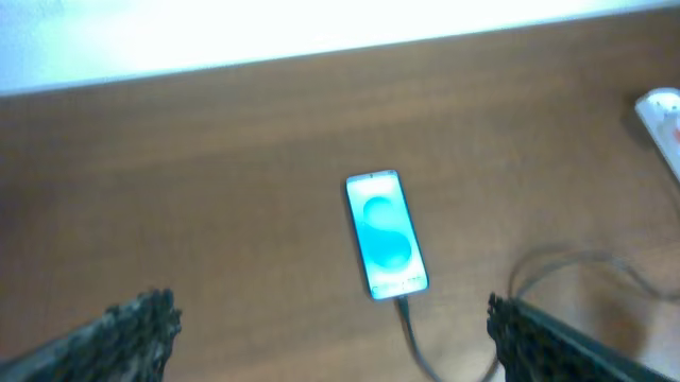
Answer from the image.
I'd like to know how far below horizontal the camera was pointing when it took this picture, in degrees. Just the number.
69
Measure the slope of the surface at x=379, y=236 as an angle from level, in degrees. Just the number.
3
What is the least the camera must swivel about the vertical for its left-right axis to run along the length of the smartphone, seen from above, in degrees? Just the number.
78
